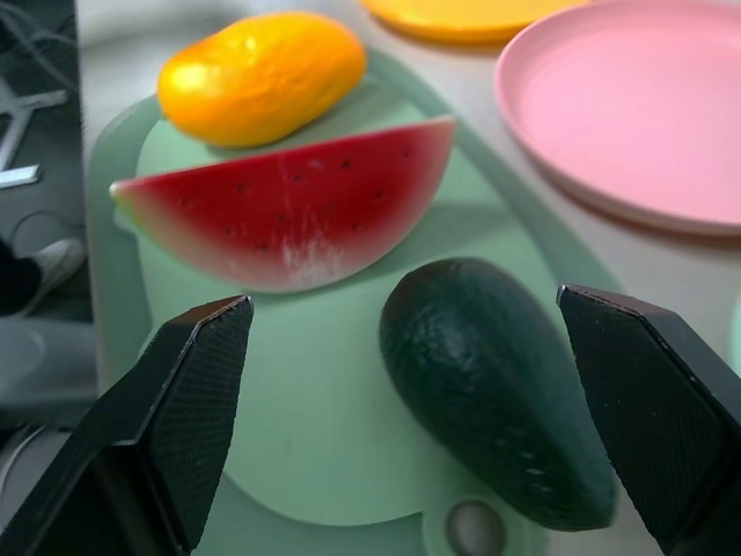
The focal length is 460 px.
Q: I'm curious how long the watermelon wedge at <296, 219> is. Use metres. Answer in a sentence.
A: Judging from the image, the watermelon wedge at <296, 219> is about 0.117 metres long.
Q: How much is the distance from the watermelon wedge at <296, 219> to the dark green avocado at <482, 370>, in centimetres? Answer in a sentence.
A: The dark green avocado at <482, 370> lies at a distance from the watermelon wedge at <296, 219> of about 10.2 centimetres.
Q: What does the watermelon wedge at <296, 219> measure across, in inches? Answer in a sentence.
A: Edge to edge, the watermelon wedge at <296, 219> spans 2.4 inches.
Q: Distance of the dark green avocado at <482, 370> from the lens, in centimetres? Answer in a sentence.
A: The dark green avocado at <482, 370> lies at roughly 12.1 centimetres from the camera.
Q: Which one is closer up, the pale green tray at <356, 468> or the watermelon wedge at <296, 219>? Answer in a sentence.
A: Between the pale green tray at <356, 468> and the watermelon wedge at <296, 219>, the lens is nearest to the pale green tray.
